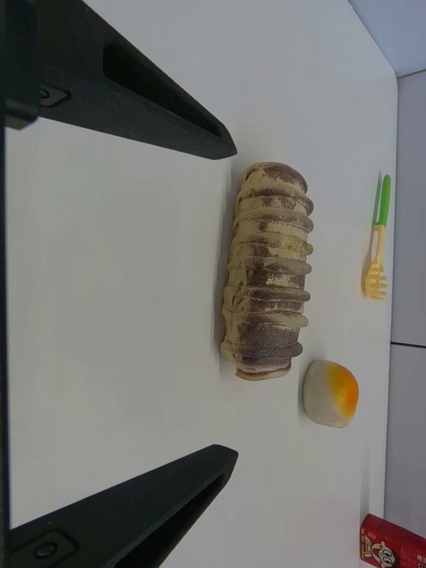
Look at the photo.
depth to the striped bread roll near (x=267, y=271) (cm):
27
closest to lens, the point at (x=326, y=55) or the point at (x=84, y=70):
point at (x=84, y=70)
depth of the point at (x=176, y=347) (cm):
26
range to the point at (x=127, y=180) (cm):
23
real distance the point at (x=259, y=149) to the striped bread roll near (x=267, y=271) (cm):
12
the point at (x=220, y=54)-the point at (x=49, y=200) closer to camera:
point at (x=49, y=200)
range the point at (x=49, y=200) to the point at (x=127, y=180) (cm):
5
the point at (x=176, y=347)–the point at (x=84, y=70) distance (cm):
21
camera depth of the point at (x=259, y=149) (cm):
33
